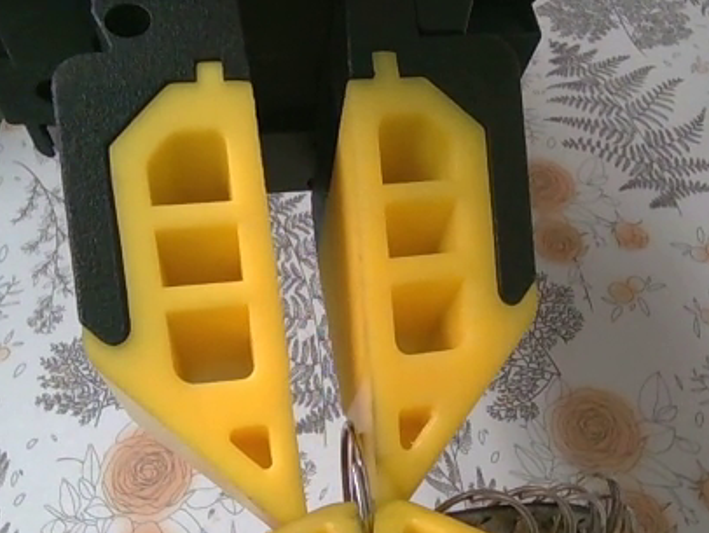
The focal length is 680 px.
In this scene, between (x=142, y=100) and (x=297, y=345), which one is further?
(x=297, y=345)

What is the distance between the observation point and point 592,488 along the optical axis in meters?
0.282

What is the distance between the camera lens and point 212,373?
0.344ft

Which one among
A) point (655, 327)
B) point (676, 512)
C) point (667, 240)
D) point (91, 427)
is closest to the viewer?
point (676, 512)

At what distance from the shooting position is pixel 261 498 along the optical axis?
8.9 cm

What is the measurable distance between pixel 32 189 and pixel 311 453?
23.1cm

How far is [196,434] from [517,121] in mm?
64

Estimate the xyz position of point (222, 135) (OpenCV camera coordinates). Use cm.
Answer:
(-1.8, -1.8, 9.4)

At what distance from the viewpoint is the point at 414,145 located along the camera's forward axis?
0.340ft

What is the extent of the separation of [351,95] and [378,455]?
5.0cm

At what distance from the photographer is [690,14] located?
483 mm

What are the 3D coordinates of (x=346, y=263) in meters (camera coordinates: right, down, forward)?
(-0.001, -0.001, 0.107)

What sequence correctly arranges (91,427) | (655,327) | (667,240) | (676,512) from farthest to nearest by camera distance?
(667,240) > (655,327) > (91,427) > (676,512)

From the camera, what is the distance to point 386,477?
92 mm

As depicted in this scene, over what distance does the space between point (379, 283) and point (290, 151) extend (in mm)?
56

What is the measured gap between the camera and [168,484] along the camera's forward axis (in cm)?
28.7

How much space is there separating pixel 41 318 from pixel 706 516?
1.038 ft

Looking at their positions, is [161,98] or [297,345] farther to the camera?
[297,345]

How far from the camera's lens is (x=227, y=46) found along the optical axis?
0.097 m

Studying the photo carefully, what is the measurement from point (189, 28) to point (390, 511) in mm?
71

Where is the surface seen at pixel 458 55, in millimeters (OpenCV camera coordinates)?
(15, -31, 102)

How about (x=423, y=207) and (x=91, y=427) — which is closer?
(x=423, y=207)

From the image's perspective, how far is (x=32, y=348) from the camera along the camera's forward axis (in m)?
0.329
